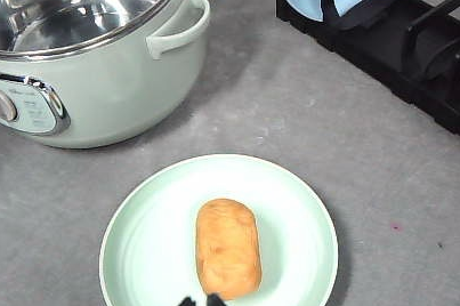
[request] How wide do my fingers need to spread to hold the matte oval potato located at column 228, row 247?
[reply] about 4.9 cm
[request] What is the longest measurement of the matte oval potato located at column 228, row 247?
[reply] about 8.7 cm
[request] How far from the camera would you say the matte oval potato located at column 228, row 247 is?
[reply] about 39.8 cm
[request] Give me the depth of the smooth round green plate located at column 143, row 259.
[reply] about 45.5 cm
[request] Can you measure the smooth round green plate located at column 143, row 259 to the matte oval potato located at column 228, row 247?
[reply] about 9.4 cm
